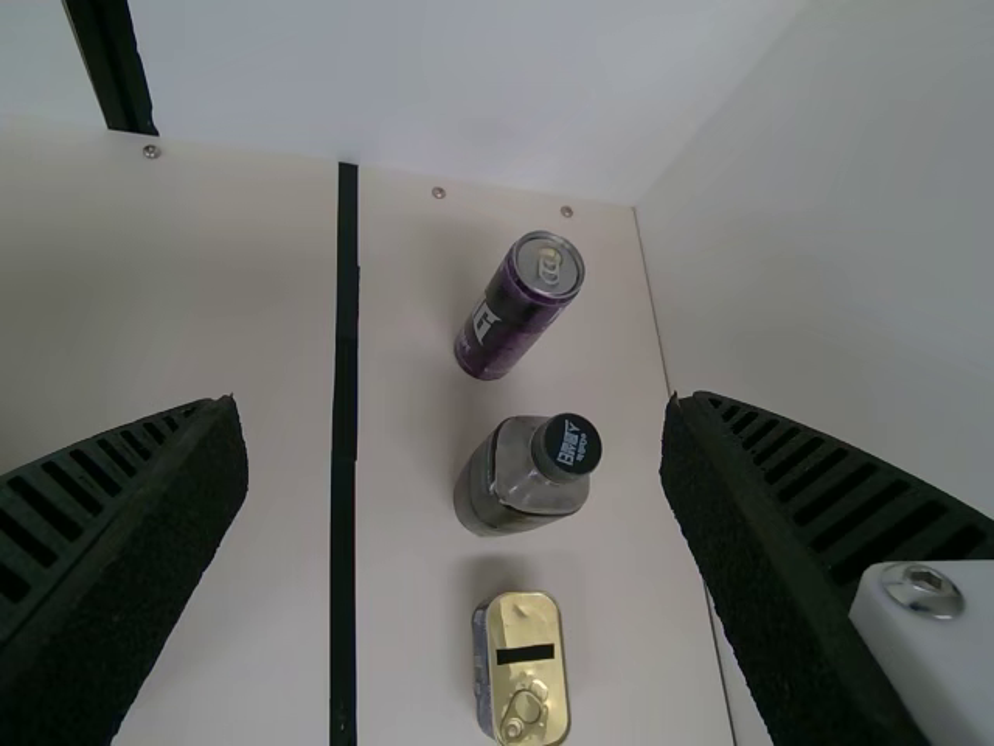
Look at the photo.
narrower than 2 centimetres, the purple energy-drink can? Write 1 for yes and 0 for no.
0
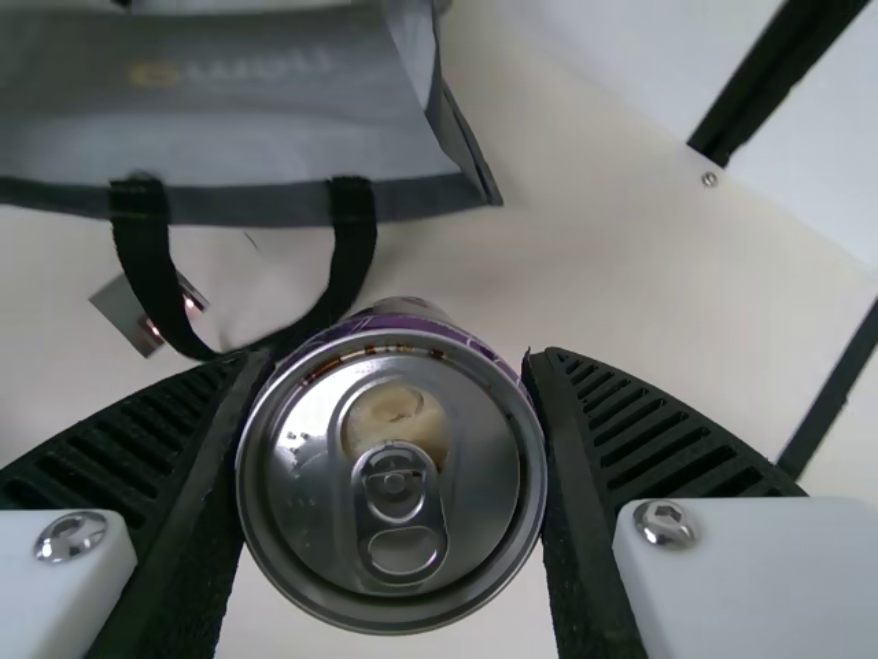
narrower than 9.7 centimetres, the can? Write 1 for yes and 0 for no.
1
